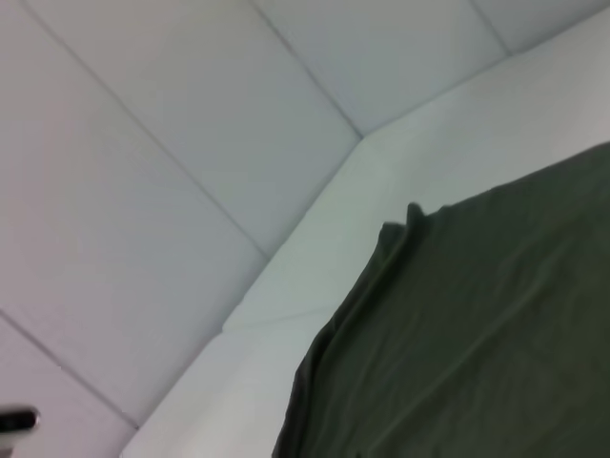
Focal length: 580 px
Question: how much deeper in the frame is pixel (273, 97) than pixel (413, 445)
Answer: 29.0 in

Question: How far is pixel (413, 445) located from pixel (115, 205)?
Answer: 27.4 in

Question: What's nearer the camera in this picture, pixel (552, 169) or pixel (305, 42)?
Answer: Pixel (552, 169)

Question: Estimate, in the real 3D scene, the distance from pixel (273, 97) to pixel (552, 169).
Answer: 26.9 in

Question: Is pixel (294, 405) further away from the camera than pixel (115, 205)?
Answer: Nope

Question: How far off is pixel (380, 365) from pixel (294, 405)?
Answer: 3.7 in

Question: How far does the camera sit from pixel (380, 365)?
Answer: 21.9 in

